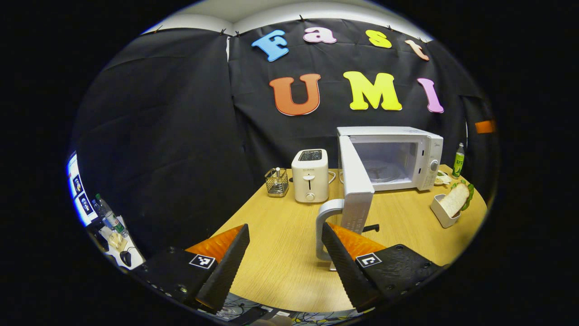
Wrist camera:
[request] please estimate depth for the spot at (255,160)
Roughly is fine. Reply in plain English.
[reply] About 918 millimeters from the camera.
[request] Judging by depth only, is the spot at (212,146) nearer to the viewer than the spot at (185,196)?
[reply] Nope
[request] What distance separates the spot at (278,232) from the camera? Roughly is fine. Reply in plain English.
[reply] It's roughly 360 millimeters from the lens.
